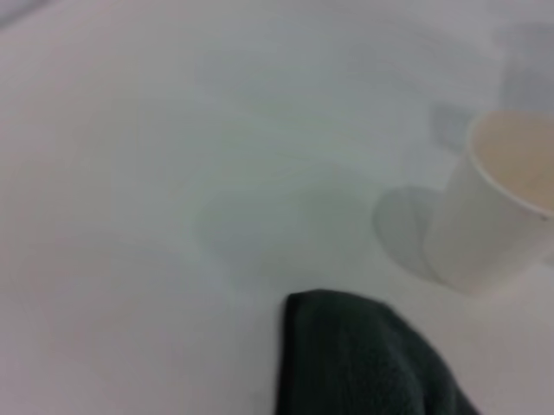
[INFO] farther from camera (the spot at pixel 228,120 vs the spot at pixel 275,45): The spot at pixel 275,45
[INFO] measured depth of the spot at pixel 537,401: 25.3 centimeters
[INFO] camera-to-spot at pixel 106,296 distance: 25.0 centimeters
[INFO] the spot at pixel 174,205 depth: 29.0 centimeters
[INFO] lens-to-spot at pixel 171,102 distance: 34.0 centimeters
[INFO] the spot at pixel 54,67 distance to camera: 34.3 centimeters
